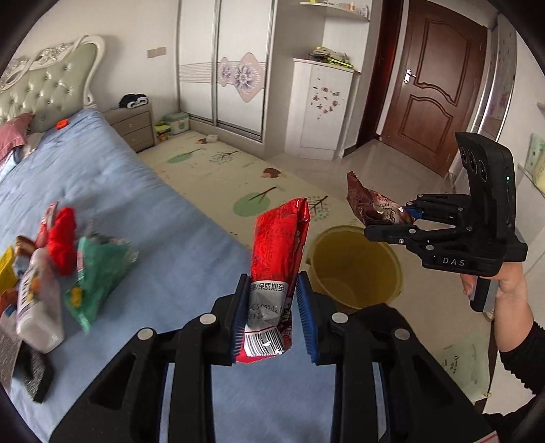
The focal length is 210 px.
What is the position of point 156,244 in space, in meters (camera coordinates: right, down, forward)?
(-0.135, 0.019, 0.217)

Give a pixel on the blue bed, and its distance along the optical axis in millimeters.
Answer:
(102, 191), 285 millimeters

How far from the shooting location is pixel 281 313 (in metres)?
0.104

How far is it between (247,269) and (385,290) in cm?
54.3

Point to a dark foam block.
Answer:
(37, 378)

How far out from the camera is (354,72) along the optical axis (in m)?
1.031

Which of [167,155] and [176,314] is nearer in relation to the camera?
[176,314]

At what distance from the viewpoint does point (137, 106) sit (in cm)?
118.1

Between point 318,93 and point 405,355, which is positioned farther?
point 318,93

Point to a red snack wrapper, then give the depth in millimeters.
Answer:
(278, 259), 112 millimeters

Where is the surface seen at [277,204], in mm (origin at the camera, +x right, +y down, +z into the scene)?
(22, -122, 1089)

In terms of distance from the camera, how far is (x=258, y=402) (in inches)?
4.55

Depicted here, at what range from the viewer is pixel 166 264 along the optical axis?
0.651 ft

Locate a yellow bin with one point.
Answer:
(354, 269)

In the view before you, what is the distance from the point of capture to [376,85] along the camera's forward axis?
5.059ft

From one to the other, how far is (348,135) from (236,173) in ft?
3.185

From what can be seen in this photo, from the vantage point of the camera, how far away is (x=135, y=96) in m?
1.197

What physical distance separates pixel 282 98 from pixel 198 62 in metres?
0.902

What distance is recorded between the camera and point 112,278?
0.539ft

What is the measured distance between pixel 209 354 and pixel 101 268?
17.2 centimetres

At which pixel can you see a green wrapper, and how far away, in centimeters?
[99,269], 14.8 centimeters

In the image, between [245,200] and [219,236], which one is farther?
[245,200]

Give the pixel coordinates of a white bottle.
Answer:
(37, 307)
